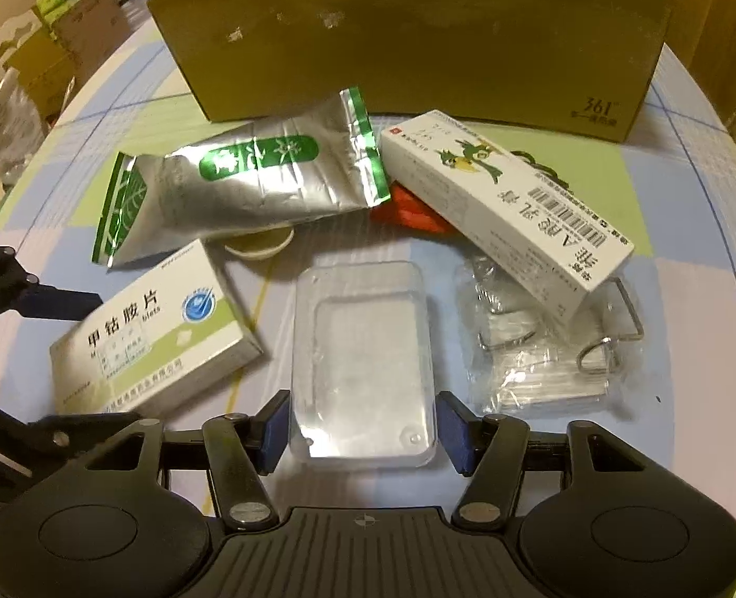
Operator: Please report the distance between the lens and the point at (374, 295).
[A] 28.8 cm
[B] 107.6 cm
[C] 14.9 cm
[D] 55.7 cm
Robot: C
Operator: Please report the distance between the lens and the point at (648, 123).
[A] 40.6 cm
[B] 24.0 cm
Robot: B
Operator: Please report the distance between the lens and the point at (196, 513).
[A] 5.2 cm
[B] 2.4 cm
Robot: A
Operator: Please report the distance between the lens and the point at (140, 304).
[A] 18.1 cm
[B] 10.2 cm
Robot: A
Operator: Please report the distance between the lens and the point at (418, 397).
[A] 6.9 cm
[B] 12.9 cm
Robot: B
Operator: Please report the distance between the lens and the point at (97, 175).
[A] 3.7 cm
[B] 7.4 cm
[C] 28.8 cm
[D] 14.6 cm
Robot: C
